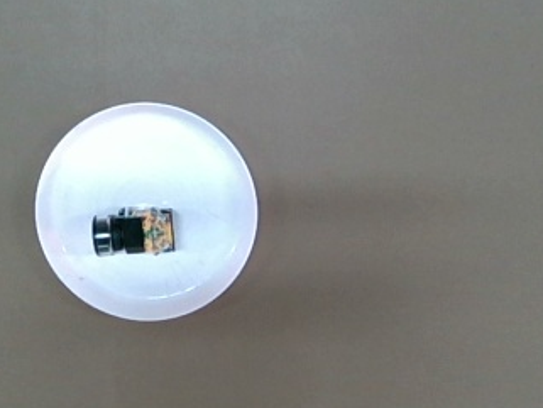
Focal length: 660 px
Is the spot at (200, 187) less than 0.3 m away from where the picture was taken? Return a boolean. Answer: false
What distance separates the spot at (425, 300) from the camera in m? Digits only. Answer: 0.592
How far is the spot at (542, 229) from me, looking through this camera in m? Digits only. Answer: 0.590
